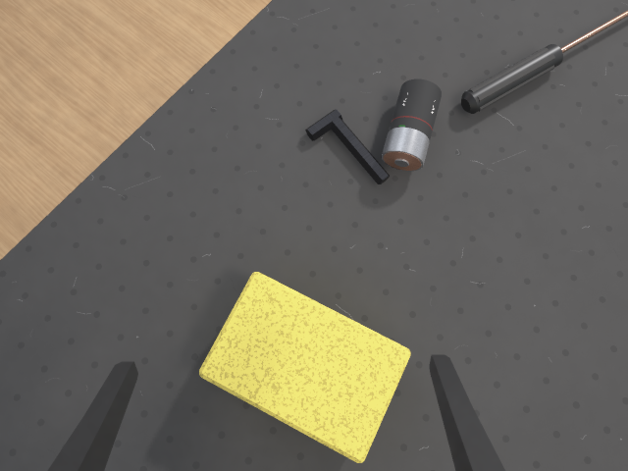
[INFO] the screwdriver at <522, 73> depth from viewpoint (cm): 27.3
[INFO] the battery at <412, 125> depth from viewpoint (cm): 25.3
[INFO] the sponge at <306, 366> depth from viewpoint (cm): 20.8
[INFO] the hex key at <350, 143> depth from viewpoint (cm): 26.9
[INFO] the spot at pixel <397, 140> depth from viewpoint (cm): 25.2
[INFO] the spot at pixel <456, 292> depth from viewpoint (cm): 25.6
